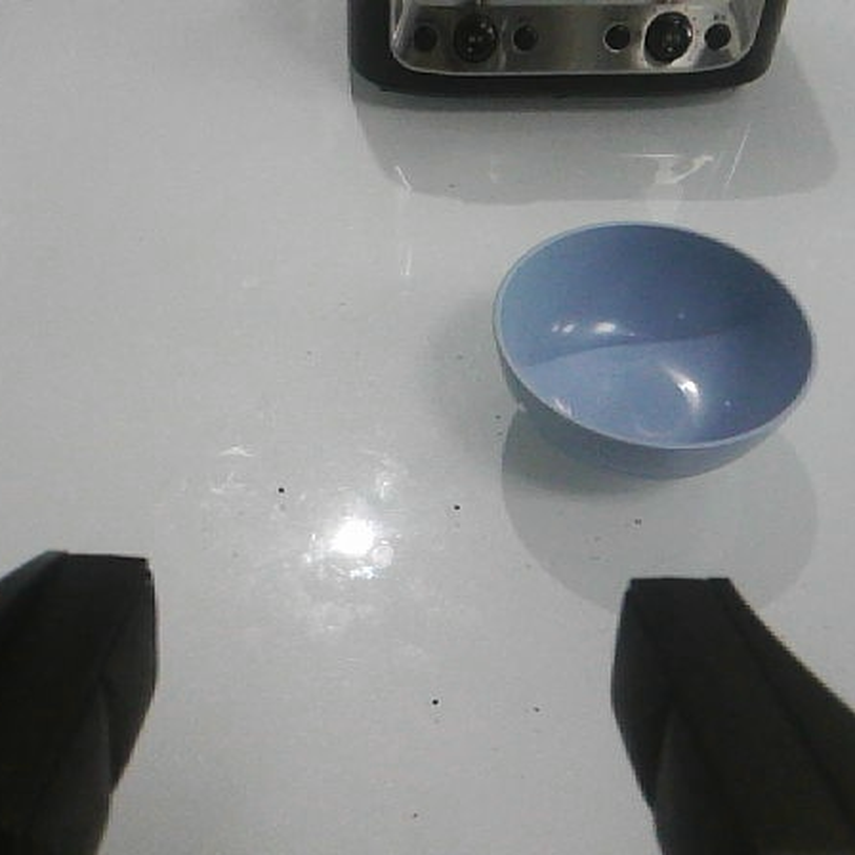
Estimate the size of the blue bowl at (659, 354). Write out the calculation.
Real span: about 13.2 cm
Opposite edges: (496, 299), (798, 399)
Span in the image = sqrt((798 - 496)^2 + (399 - 299)^2) = 318 px
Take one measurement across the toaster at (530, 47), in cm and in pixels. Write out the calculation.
Real span: about 25.8 cm
Opposite edges: (350, 47), (773, 47)
Span in the image = 773 - 350 = 423 px
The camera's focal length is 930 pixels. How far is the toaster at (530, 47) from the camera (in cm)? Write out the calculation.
Depth = focal length * real span / span in the image = 930 * 25.8 / 423 = 56.7 cm
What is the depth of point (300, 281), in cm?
50.3
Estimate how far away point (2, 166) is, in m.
0.567
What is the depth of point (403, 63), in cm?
57.8
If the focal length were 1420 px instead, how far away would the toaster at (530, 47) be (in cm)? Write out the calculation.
Depth = focal length * real span / span in the image = 1420 * 25.8 / 423 = 86.6 cm
